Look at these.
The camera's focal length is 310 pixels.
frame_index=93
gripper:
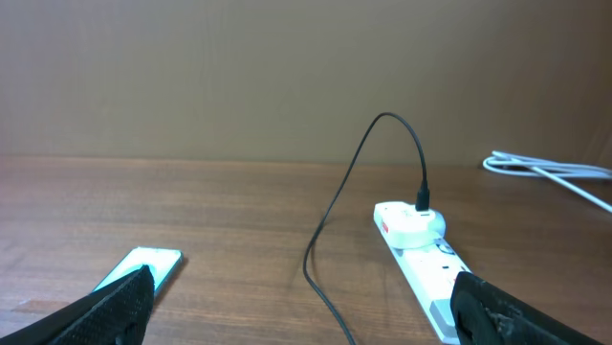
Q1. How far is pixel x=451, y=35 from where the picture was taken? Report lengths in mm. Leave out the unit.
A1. 540

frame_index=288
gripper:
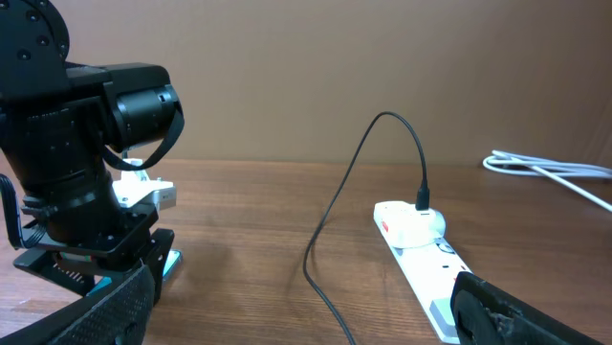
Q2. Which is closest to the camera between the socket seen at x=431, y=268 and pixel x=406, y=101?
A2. socket seen at x=431, y=268

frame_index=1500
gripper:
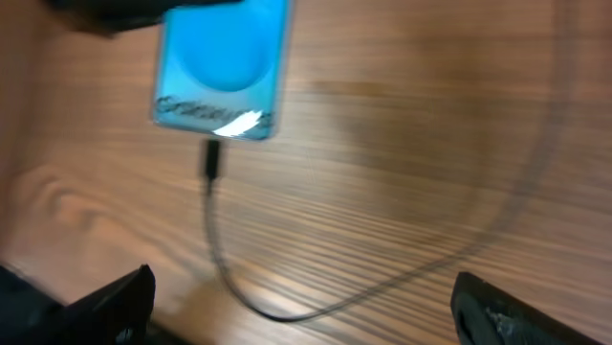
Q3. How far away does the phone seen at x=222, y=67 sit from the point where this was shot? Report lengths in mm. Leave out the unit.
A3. 177

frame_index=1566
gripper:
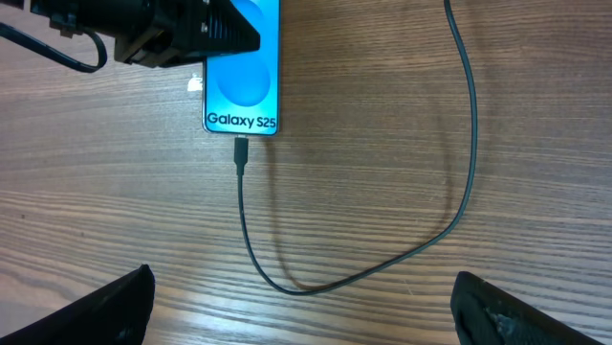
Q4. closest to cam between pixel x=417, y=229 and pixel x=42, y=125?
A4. pixel x=417, y=229

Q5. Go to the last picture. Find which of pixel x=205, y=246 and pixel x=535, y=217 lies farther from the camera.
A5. pixel x=205, y=246

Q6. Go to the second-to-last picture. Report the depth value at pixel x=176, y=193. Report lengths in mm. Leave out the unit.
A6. 455

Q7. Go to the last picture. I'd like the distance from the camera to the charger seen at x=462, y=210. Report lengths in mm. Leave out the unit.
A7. 257

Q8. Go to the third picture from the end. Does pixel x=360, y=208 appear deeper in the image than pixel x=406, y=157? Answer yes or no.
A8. No.

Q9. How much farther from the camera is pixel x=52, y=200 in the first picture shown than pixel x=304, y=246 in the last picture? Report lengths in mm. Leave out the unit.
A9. 217

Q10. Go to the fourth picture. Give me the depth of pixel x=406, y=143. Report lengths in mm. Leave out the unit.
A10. 270

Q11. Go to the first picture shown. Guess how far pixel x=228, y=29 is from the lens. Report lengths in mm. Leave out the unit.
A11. 559

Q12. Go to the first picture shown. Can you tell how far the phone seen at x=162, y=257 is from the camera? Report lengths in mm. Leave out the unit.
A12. 368

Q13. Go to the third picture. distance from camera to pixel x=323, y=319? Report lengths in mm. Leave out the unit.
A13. 335

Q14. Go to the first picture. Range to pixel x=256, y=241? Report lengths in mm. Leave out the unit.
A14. 413

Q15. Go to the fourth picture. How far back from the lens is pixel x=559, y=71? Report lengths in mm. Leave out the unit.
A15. 238

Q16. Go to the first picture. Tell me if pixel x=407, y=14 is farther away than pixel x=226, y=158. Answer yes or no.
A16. No.

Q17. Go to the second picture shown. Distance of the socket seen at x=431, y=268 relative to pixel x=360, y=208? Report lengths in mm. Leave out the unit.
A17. 169

